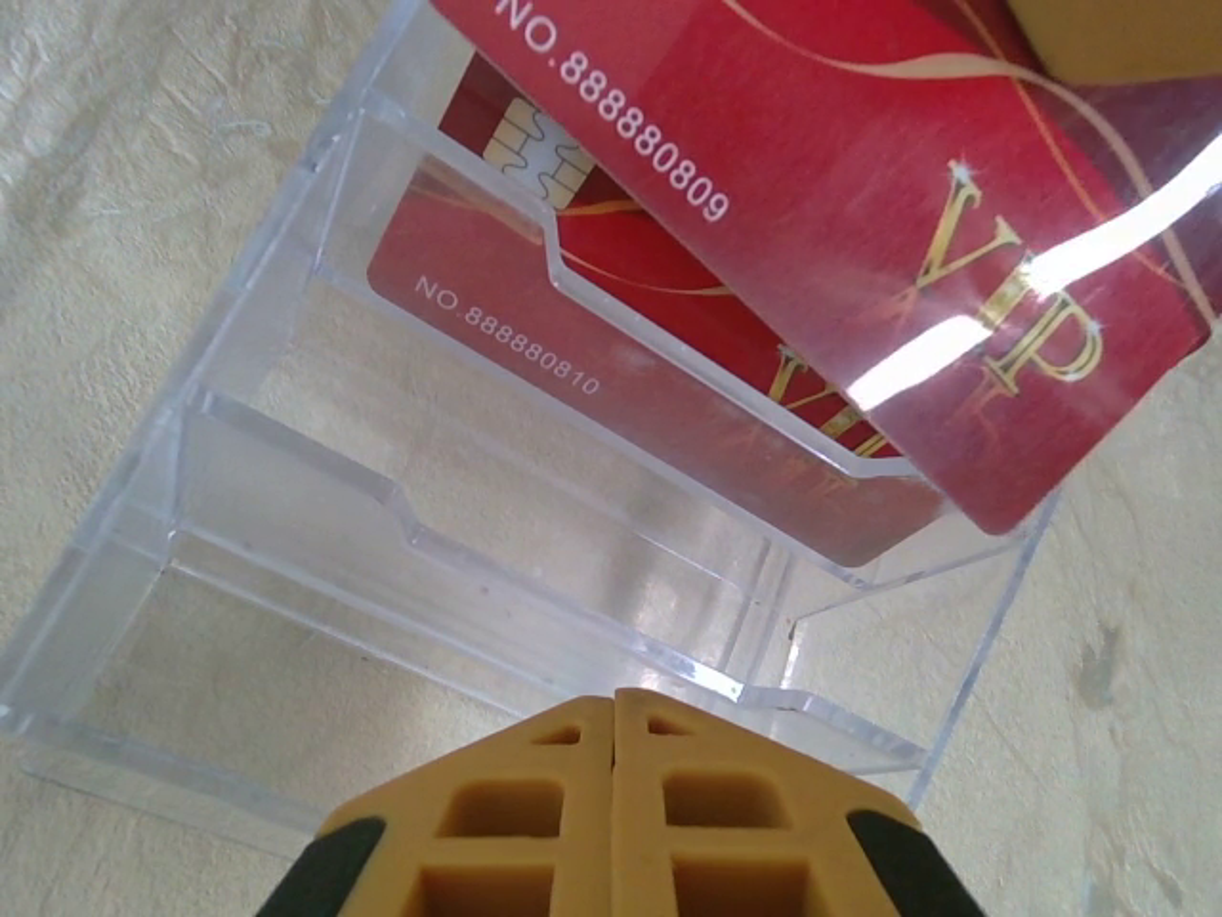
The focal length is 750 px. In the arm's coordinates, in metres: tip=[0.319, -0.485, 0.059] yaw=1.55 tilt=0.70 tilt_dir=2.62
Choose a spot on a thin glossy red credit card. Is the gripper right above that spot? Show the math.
Thin glossy red credit card: at (871, 167)
Spot straight below the gripper: (523, 679)
Error right in the picture ≈ 0.014 m
Error up in the picture ≈ 0.060 m
Picture right, in the arm's axes = (cos(yaw), sin(yaw)) = (cos(1.55), sin(1.55)) = (0.021, 1.000)
Picture up, in the arm's axes = (-sin(yaw), cos(yaw)) = (-1.000, 0.021)
Move = error right * picture right + error up * picture up = 0.014 * (0.021, 1.000) + 0.060 * (-1.000, 0.021) = (-0.060, 0.015) m
New position = tip + move = (0.319, -0.485) + (-0.060, 0.015) = (0.259, -0.470) m
Length of the move = sqrt((-0.060)^2 + 0.015^2) = 0.062 m
Lined up (within 0.02 m)? 0.062 >= 0.02, so no
